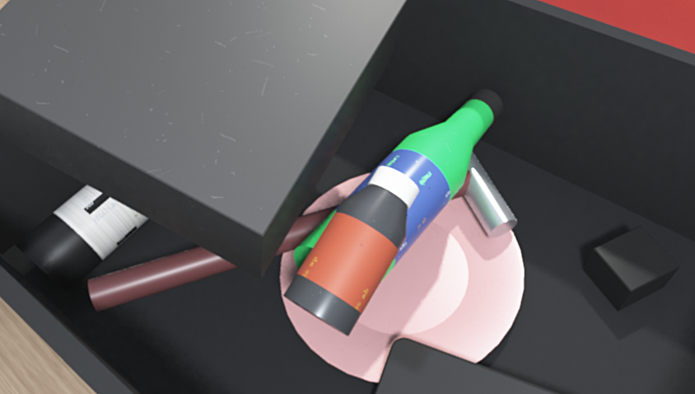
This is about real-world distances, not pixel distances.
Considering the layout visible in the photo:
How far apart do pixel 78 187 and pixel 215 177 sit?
0.337 metres

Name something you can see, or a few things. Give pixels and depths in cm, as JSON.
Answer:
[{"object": "bottle", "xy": [355, 251], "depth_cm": 32.8}, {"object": "block", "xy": [630, 267], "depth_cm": 44.6}]

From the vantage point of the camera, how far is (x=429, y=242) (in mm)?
513

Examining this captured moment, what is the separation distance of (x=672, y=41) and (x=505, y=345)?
1.485 feet

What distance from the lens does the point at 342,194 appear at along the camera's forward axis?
1.774ft

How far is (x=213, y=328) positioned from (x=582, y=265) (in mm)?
319

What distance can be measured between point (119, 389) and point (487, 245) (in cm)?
32.0

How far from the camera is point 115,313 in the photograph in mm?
505

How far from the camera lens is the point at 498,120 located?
1.792 feet

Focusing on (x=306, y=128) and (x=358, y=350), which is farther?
(x=358, y=350)

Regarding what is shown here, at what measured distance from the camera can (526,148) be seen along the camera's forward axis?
54.8 centimetres

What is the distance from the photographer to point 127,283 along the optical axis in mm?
424

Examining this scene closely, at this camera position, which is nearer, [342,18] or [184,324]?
[342,18]

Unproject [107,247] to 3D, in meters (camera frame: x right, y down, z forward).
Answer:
(-0.215, 0.045, 0.513)

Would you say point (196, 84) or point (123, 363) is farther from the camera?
point (123, 363)

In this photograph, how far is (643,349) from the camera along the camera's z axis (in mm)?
445

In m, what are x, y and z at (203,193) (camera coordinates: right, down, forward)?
(-0.079, -0.002, 0.314)

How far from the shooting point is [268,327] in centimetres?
48.4
